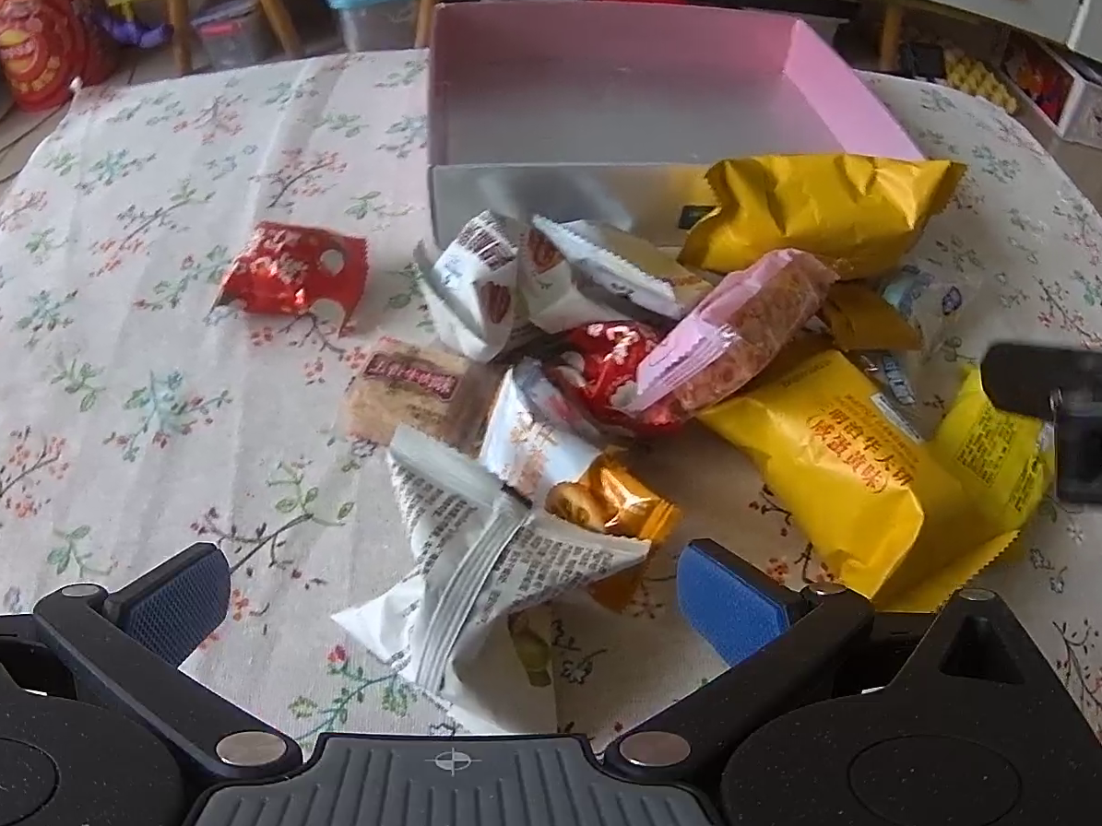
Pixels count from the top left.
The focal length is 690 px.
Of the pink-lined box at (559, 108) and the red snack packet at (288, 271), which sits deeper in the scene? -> That's the pink-lined box.
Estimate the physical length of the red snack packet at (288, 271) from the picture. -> 5.7 cm, roughly.
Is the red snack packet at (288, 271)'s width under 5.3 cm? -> Yep.
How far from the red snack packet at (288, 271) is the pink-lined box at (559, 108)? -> I get 20.9 cm.
